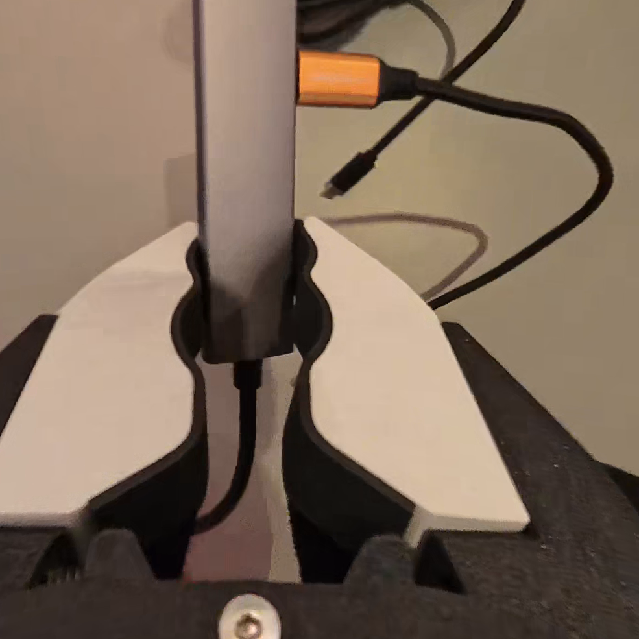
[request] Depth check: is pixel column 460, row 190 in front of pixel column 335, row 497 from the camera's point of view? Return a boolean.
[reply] False
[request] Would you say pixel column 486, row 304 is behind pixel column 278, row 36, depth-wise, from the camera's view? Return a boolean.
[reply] True
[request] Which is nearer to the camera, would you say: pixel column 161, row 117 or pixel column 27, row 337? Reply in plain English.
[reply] Pixel column 27, row 337 is closest.
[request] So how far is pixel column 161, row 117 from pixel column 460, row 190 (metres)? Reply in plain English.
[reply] Straight line: 0.162 meters.
